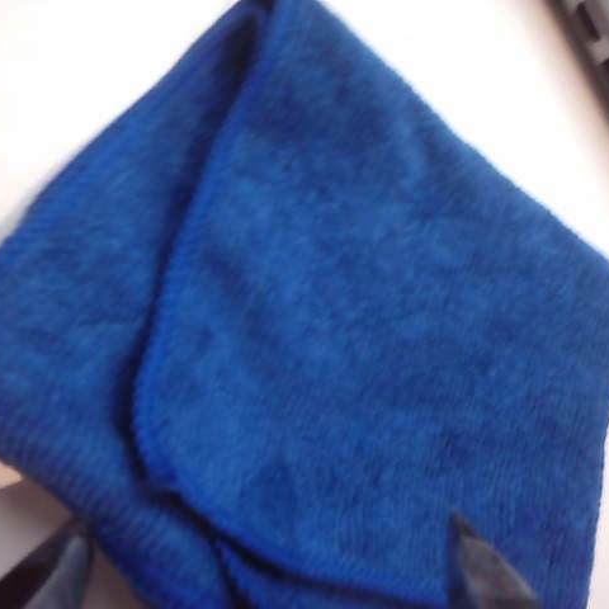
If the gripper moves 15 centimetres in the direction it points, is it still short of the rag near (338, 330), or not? No.
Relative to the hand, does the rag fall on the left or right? Right.
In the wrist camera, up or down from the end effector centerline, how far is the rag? Up by 0.2 centimetres.
